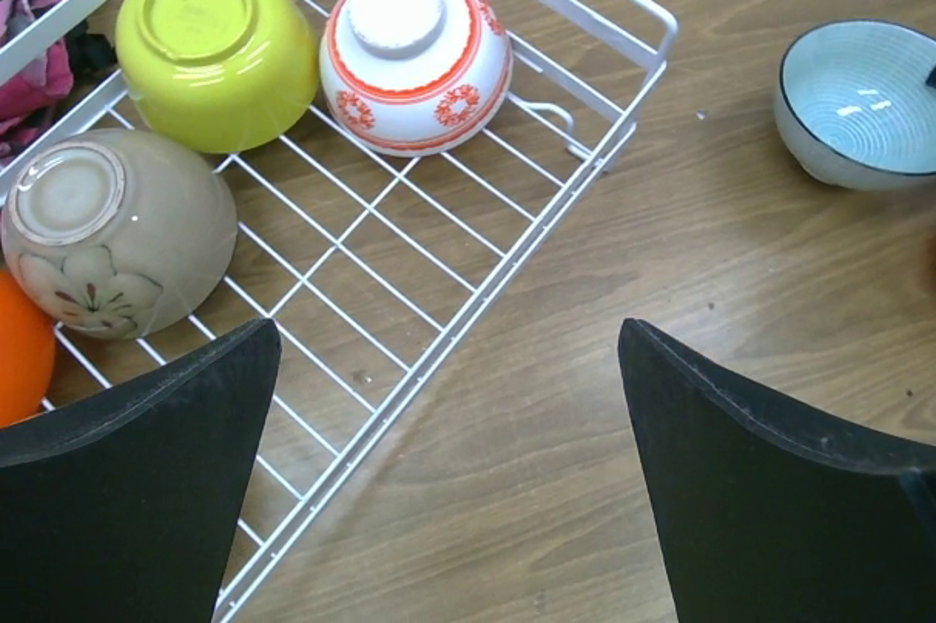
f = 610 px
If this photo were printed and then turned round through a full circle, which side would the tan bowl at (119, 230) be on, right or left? left
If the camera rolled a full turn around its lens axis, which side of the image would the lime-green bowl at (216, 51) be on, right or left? left
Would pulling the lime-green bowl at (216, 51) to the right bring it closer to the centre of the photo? yes
